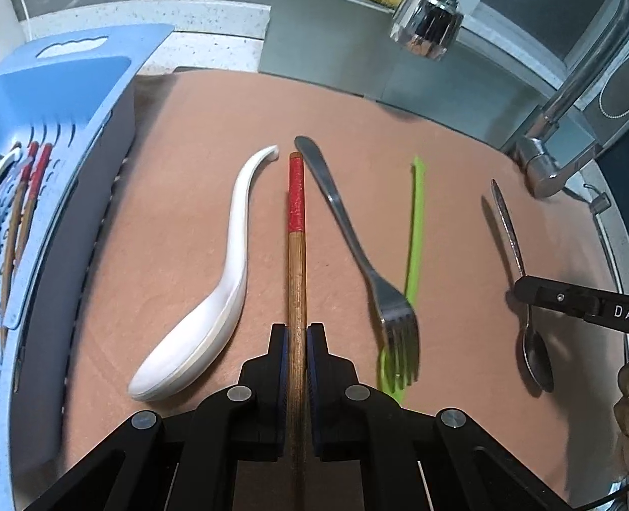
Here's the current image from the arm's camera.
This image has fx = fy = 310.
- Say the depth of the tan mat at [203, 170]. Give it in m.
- Around 0.189 m.
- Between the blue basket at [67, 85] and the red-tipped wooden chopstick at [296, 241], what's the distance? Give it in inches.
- Approximately 8.8 in.
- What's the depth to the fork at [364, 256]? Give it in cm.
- The depth is 18.4 cm.
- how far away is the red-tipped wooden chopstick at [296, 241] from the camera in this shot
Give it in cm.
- Around 13.5 cm.
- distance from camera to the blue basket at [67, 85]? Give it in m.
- Its depth is about 0.155 m.
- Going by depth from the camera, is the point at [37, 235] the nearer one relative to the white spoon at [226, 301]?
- yes
